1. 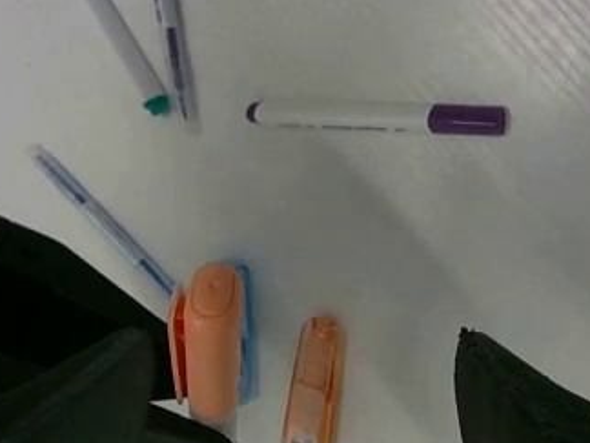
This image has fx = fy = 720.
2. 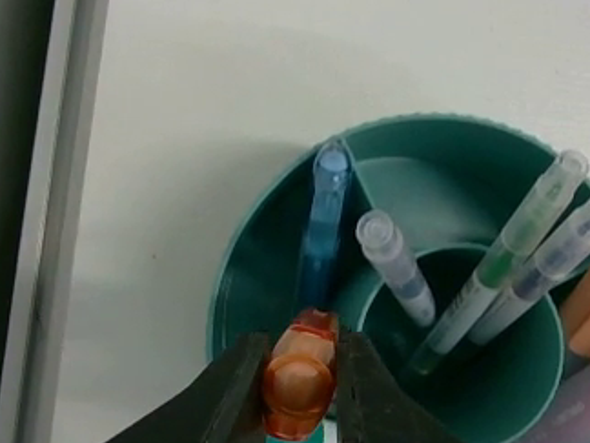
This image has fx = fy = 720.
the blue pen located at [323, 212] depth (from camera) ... 216 millimeters
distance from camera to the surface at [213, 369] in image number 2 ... 118 millimeters
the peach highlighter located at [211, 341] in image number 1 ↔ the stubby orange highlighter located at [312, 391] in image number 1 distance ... 195 millimeters
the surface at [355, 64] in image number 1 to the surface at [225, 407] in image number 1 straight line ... 179 millimeters
